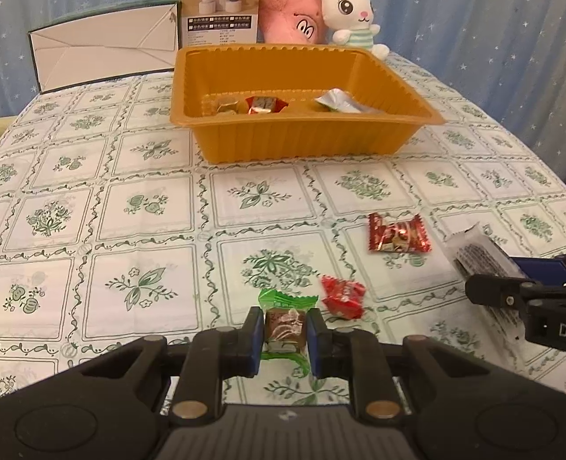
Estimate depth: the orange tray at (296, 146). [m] 0.313 meters
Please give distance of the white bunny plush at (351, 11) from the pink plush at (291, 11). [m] 0.106 meters
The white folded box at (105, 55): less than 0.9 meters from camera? Yes
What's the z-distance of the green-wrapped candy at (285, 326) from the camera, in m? 0.135 meters
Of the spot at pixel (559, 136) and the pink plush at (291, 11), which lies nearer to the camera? The pink plush at (291, 11)
